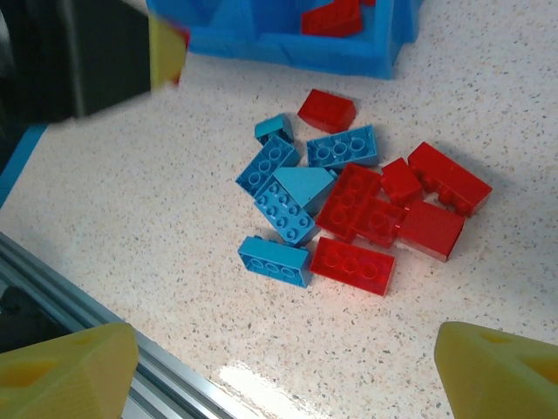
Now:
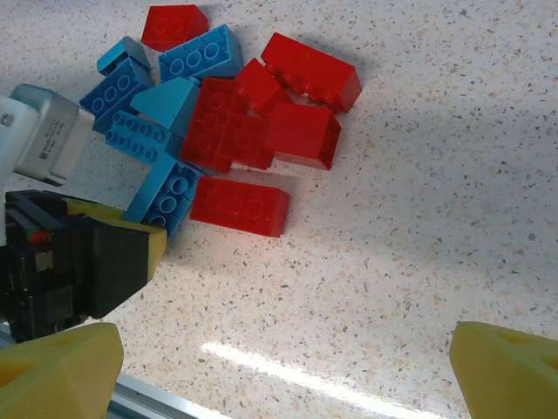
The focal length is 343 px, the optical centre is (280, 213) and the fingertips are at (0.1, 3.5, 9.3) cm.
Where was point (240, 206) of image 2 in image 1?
[356, 266]
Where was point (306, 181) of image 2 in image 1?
[422, 266]
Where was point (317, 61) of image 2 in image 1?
[459, 175]
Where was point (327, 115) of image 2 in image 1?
[461, 222]
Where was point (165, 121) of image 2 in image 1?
[300, 200]
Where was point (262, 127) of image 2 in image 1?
[397, 215]
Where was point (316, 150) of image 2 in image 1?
[447, 247]
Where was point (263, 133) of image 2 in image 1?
[398, 220]
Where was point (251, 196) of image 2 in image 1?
[367, 260]
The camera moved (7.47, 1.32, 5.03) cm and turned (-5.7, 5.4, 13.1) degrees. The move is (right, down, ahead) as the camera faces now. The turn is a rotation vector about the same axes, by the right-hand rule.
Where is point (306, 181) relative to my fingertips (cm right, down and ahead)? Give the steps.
Same point in image 1: (422, 266)
Lens distortion: small
Without the rotation = (422, 266) rotated by (5.7, -5.4, -13.1) degrees = (389, 202)
Shift in x = 389 - 306 = 83 px
Pixels from centre = 389 - 280 = 109 px
Depth = (focal length · move right - pixels from centre · move ahead) / shift = (343 · 7.47 - 109 · 5.03) / 83 = (2562.21 - 548.27) / 83 = 2013.94 / 83 = 24.3 cm
Right of the camera = (x - centre x) · depth / focal length = (306 - 280) · 24.3 / 343 = 1.8 cm
Down from the camera = (y - centre y) · depth / focal length = (181 - 213) · 24.3 / 343 = -2.3 cm
From the fingertips = (right, down, depth) - fingertips = (1.8, -2.3, 24.3) - (0.1, 3.5, 9.3) = (1.7, -5.8, 15.0) cm
Between the fingers? no
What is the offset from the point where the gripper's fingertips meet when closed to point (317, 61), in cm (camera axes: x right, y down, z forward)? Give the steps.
Same point in image 1: (459, 175)
Lens distortion: small
Without the rotation = (459, 175) rotated by (5.7, -5.4, -13.1) degrees = (407, 107)
Shift in x = 407 - 317 = 90 px
Pixels from centre = 407 - 280 = 127 px
Depth = (focal length · move right - pixels from centre · move ahead) / shift = (343 · 7.47 - 127 · 5.03) / 90 = (2562.21 - 638.81) / 90 = 1923.4 / 90 = 21.4 cm
Right of the camera = (x - centre x) · depth / focal length = (317 - 280) · 21.4 / 343 = 2.3 cm
Down from the camera = (y - centre y) · depth / focal length = (61 - 213) · 21.4 / 343 = -9.5 cm
From the fingertips = (right, down, depth) - fingertips = (2.3, -9.5, 21.4) - (0.1, 3.5, 9.3) = (2.2, -13.0, 12.1) cm
Between the fingers? no
